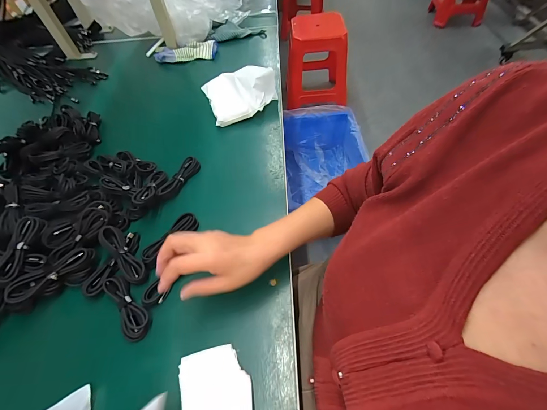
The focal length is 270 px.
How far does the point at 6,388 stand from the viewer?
367mm

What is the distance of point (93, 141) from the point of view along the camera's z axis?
62.0 centimetres

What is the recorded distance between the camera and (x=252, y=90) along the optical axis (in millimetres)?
618

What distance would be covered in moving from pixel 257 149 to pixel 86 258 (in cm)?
46.7

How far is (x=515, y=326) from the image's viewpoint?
155 millimetres

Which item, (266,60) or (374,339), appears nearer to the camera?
(374,339)

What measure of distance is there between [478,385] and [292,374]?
23.9 cm

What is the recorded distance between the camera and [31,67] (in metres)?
0.789

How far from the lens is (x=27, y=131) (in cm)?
57.8

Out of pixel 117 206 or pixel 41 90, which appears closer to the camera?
pixel 117 206

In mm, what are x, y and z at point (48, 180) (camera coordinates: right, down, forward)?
(-433, -48, 517)

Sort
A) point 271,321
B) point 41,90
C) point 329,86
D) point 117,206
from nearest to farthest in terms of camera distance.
1. point 271,321
2. point 117,206
3. point 41,90
4. point 329,86

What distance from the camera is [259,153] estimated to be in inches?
29.49

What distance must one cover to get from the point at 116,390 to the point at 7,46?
114.6 centimetres

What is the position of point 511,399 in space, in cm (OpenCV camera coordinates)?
(13.2, 10.8, 14.8)

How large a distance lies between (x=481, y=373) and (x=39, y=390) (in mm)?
508

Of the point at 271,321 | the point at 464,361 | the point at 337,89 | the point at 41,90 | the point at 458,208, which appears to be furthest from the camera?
the point at 337,89

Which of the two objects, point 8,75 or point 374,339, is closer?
point 374,339

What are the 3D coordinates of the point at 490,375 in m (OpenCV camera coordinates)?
(0.128, 0.101, 0.158)

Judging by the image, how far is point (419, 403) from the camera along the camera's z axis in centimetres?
18.4

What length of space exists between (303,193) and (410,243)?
1.213 m

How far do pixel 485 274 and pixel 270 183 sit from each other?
27.13 inches

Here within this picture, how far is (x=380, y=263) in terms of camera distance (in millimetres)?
235
